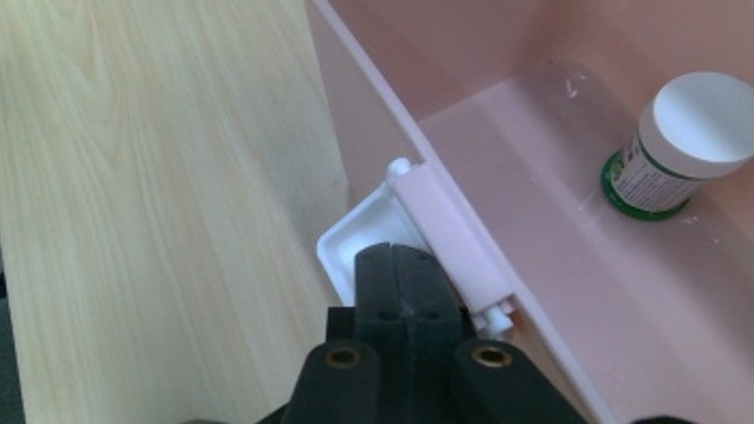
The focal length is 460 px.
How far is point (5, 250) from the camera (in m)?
0.247
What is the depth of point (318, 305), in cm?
21.7
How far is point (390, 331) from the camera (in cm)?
7.7
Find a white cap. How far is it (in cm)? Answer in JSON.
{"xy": [708, 122], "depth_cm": 16.7}
